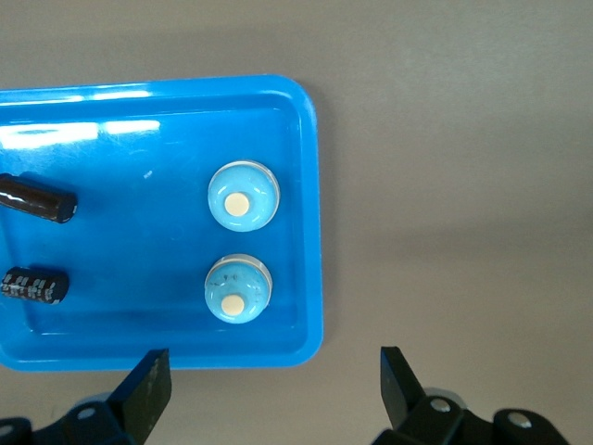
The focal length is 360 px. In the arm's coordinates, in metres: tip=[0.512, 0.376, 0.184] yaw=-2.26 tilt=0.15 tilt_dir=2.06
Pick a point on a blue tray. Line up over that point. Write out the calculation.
Blue tray: pixel (139, 148)
Spot straight below the gripper: (295, 240)
Offset right in the image ≈ -0.140 m
Offset up in the image ≈ 0.087 m
Image right, in the arm's axes = (cos(yaw), sin(yaw)) = (cos(-2.26), sin(-2.26)) = (-0.636, -0.772)
Image up, in the arm's axes = (-sin(yaw), cos(yaw)) = (0.772, -0.636)
Move = offset right × image right + offset up × image up = -0.140 × (-0.636, -0.772) + 0.087 × (0.772, -0.636) = (0.156, 0.053) m
Target = tip + move = (0.512, 0.376) + (0.156, 0.053) = (0.668, 0.429) m
Distance to move = √(0.156² + 0.053²) = 0.165 m
Lined up already (within 0.02 m)? 0.165 ≥ 0.02, so no
